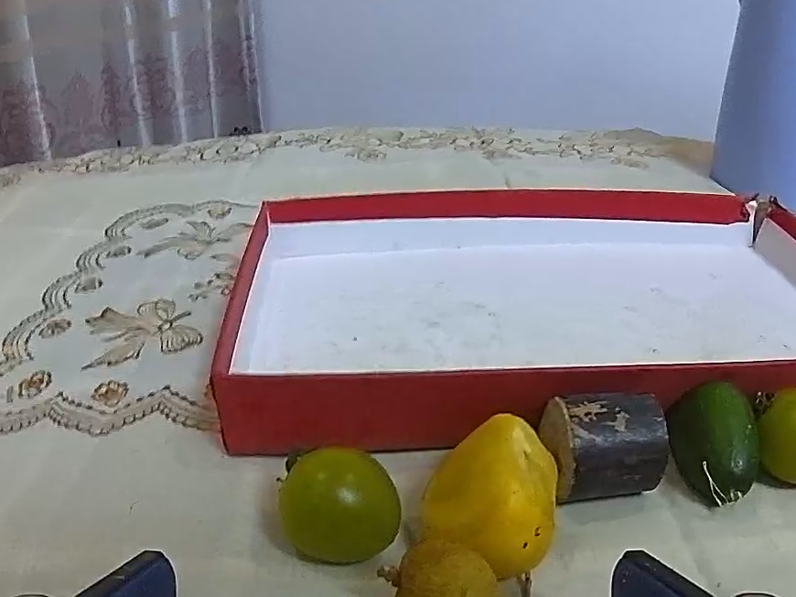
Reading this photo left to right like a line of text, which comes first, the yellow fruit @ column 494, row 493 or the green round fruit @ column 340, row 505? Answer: the green round fruit
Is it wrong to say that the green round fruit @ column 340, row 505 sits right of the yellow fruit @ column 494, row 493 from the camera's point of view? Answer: yes
